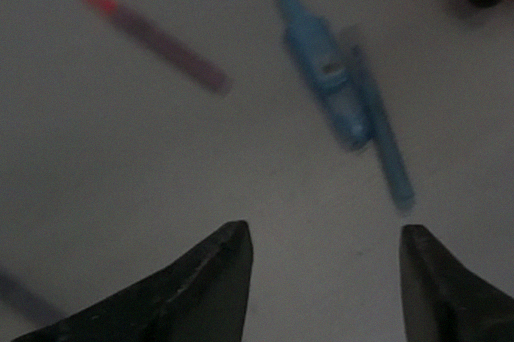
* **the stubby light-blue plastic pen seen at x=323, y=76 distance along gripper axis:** 183 mm
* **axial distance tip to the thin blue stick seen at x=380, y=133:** 160 mm
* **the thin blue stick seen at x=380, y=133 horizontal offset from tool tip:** right 26 mm
